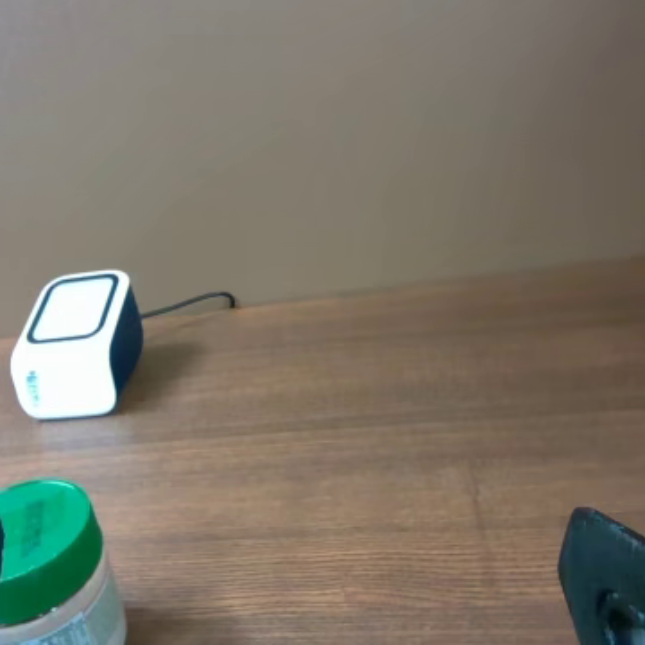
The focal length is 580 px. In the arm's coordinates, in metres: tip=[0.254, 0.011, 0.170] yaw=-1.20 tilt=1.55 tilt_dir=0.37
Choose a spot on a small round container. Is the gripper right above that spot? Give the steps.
Small round container: pixel (58, 606)
Spot straight below the gripper: below the image
Offset right in the image: about -0.113 m
Offset up in the image: about 0.091 m
Image right, in the arm's axes = (cos(yaw), sin(yaw)) = (cos(-1.20), sin(-1.20)) = (0.362, -0.932)
Image up, in the arm's axes = (-sin(yaw), cos(yaw)) = (0.932, 0.362)
Move = offset right * image right + offset up * image up = -0.113 * (0.362, -0.932) + 0.091 * (0.932, 0.362) = (0.044, 0.138) m
New position = tip + move = (0.254, 0.011) + (0.044, 0.138) = (0.298, 0.149) m
Length of the move = sqrt(0.044^2 + 0.138^2) = 0.145 m
Lined up (within 0.02 m)? 0.145 >= 0.02, so no
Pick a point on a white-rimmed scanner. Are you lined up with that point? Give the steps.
White-rimmed scanner: pixel (77, 350)
Spot straight below the gripper: below the image
Offset right in the image: about -0.192 m
Offset up in the image: about 0.346 m
Image right, in the arm's axes = (cos(yaw), sin(yaw)) = (cos(-1.20), sin(-1.20)) = (0.362, -0.932)
Image up, in the arm's axes = (-sin(yaw), cos(yaw)) = (0.932, 0.362)
Move = offset right * image right + offset up * image up = -0.192 * (0.362, -0.932) + 0.346 * (0.932, 0.362) = (0.253, 0.304) m
New position = tip + move = (0.254, 0.011) + (0.253, 0.304) = (0.507, 0.315) m
Length of the move = sqrt(0.253^2 + 0.304^2) = 0.396 m
Lined up (within 0.02 m)? 0.396 >= 0.02, so no
